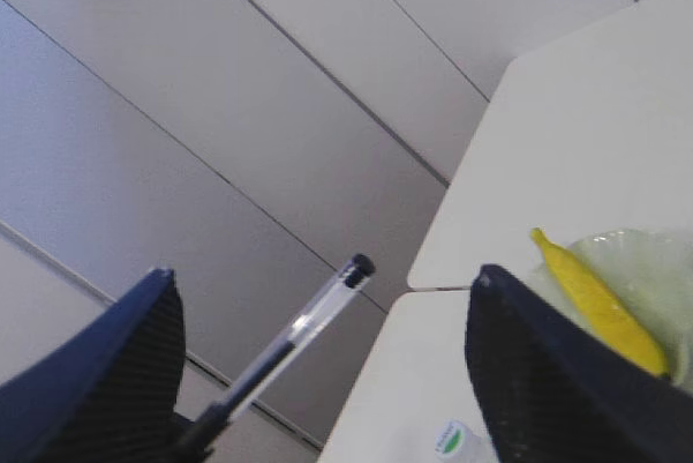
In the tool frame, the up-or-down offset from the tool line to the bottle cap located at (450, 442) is 308 millimeters down.
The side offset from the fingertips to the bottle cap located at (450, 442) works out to 103 millimeters to the right.
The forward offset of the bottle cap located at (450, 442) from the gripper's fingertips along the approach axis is 212 millimeters.
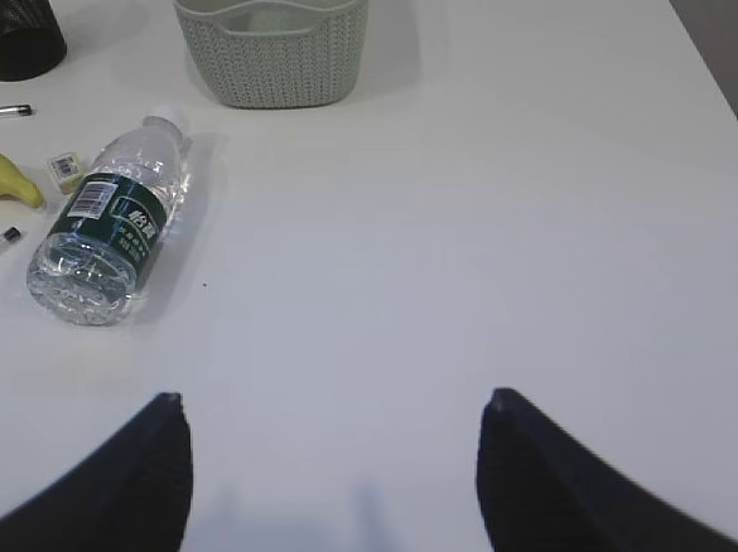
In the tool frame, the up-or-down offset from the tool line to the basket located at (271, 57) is 30 millimeters up.
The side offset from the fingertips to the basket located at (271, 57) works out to 38 millimeters to the left.
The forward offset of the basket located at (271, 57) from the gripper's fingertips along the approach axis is 408 millimeters.
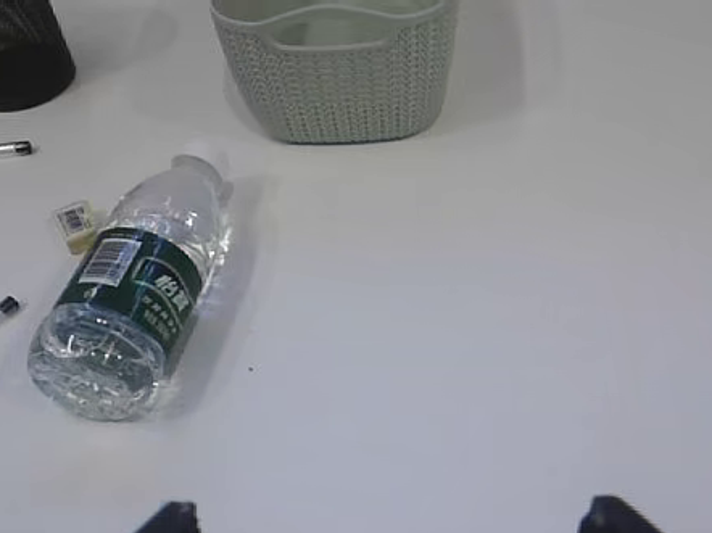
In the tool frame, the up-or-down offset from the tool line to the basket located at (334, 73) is 30 millimeters up.
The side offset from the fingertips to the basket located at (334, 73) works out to 23 millimeters to the left.
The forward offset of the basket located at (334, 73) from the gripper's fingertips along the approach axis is 405 millimeters.
